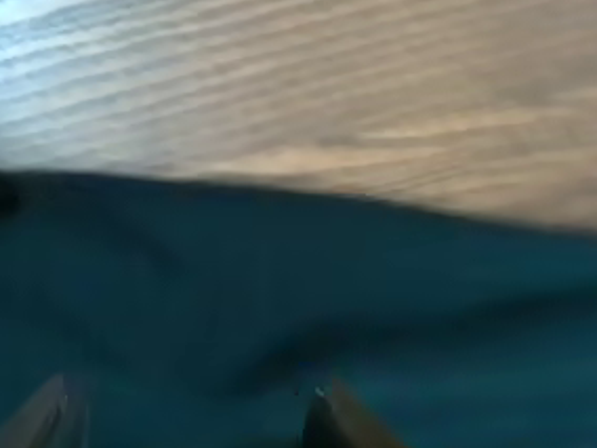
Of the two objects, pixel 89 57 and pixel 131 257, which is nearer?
pixel 89 57

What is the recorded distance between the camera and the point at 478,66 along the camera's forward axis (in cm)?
34.7

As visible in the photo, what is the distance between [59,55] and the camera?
0.22 metres

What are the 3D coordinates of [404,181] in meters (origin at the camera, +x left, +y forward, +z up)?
(-0.049, 0.333, 0.020)

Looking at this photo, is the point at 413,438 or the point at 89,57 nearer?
the point at 89,57

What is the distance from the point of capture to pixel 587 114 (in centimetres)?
41.4

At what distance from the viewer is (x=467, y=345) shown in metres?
0.39

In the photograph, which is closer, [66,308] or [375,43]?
[66,308]

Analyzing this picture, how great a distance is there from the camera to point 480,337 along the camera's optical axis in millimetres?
395

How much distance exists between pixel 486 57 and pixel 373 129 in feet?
0.26

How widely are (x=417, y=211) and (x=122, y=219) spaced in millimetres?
155

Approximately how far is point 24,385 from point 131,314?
4.6 centimetres

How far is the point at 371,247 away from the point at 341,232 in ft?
0.07

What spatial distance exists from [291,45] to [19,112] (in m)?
0.11

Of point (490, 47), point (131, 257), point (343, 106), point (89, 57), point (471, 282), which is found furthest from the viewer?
point (471, 282)

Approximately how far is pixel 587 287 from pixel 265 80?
10.99 inches

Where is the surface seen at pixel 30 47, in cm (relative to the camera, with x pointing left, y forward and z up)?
(8.7, 20.9, 5.7)

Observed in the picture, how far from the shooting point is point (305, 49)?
0.28m

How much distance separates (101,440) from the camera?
26.5 cm

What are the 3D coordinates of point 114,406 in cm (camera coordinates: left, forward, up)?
(7.2, 26.4, -7.1)

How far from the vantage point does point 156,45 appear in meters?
0.24

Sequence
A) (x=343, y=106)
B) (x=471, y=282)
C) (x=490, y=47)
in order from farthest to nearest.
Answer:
(x=471, y=282) > (x=490, y=47) > (x=343, y=106)

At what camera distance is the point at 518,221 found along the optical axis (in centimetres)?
39.7
